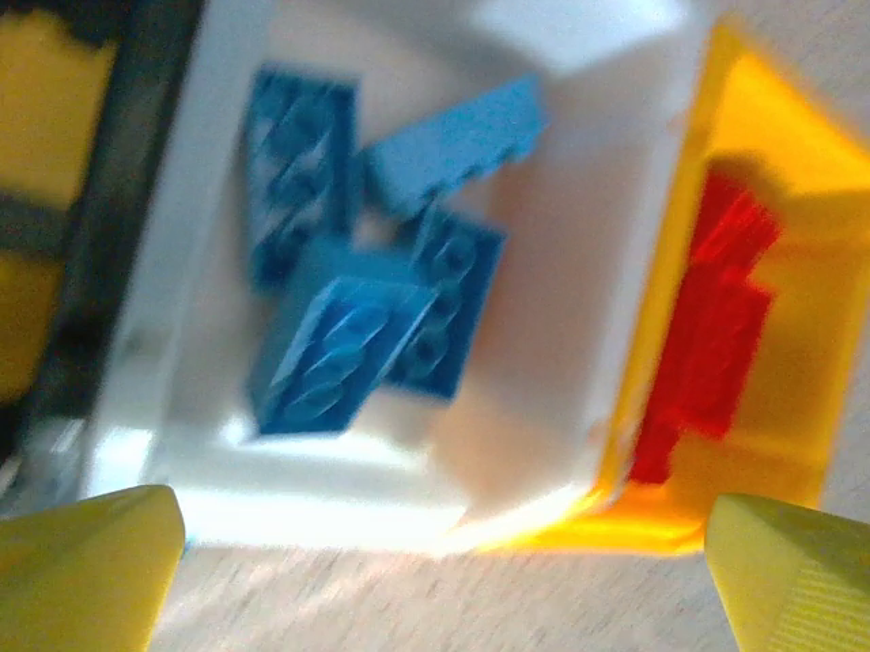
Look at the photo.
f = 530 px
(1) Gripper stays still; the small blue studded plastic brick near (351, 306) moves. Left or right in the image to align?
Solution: right
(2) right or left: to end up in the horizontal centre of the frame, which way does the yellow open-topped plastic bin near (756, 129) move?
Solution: left
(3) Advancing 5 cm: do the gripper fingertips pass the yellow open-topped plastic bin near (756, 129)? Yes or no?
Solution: no
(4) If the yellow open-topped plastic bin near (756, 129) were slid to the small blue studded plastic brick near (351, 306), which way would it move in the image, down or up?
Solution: down
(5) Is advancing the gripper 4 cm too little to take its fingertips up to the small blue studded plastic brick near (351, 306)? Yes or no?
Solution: yes
